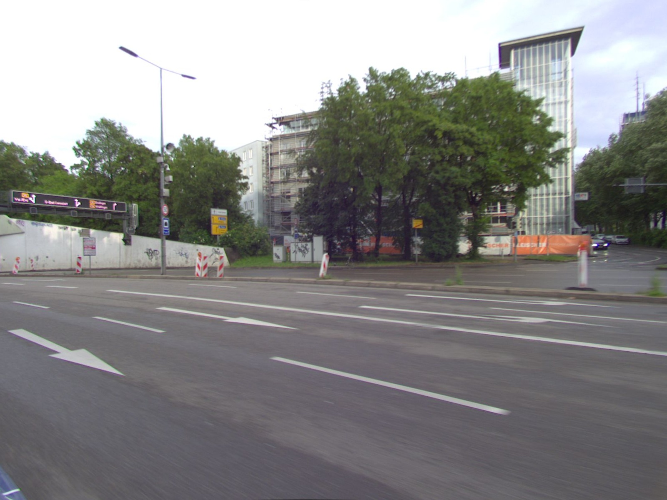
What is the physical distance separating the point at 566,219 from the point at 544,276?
107 feet

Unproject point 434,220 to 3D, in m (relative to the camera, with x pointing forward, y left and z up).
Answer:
(30.34, -7.16, 2.08)

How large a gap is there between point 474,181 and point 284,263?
1568 centimetres

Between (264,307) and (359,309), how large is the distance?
225cm

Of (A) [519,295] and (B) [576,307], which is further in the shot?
(A) [519,295]

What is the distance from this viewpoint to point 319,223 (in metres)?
35.5

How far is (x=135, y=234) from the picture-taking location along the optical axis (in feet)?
154

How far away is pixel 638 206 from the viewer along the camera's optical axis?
6333cm

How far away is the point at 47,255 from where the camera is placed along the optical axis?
4995 cm

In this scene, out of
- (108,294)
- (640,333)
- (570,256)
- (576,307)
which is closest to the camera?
(640,333)

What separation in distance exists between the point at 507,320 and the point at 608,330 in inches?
58.1

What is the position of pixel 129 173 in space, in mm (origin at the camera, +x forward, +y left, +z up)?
(49448, 25055, 9182)

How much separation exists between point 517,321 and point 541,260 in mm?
28541

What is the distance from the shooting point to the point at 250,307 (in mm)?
9613

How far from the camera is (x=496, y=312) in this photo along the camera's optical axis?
28.1 feet

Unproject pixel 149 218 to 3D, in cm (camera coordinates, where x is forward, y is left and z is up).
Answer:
(4633, 2112, 350)

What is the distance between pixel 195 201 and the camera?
3993cm

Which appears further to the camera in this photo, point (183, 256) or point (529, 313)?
point (183, 256)

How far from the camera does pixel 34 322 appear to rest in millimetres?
8374

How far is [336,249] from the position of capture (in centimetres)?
3784

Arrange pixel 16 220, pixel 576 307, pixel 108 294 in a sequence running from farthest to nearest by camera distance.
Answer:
1. pixel 16 220
2. pixel 108 294
3. pixel 576 307

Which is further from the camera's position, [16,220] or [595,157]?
[595,157]

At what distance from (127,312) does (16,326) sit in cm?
215
